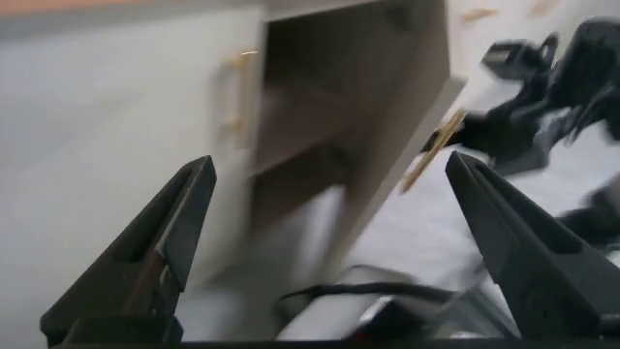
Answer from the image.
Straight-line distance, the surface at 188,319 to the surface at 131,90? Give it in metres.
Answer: 0.667 metres or so.
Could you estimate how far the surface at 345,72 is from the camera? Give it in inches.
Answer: About 31.9 inches.
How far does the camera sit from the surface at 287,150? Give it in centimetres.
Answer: Somewhere near 64.7 centimetres.
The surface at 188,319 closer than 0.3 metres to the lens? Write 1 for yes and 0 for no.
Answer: 0
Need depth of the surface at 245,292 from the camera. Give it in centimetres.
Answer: I'd estimate 85.4 centimetres.
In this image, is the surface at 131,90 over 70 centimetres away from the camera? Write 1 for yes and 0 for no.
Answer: 0
